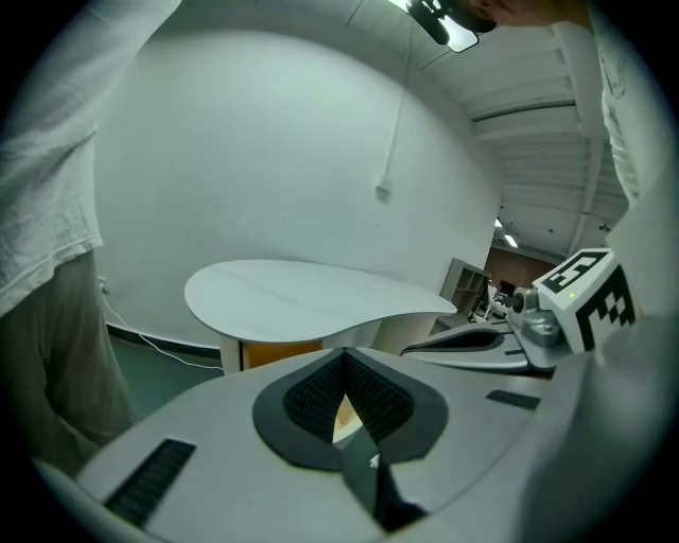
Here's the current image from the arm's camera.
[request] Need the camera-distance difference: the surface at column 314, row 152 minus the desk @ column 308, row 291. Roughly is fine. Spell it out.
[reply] Two hundred eight millimetres
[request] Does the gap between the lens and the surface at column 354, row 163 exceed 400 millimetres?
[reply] Yep
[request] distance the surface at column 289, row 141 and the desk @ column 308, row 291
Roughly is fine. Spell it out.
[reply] Seven hundred fifty-six millimetres
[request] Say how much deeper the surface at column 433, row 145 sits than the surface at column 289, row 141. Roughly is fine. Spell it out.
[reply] Two hundred eighty millimetres
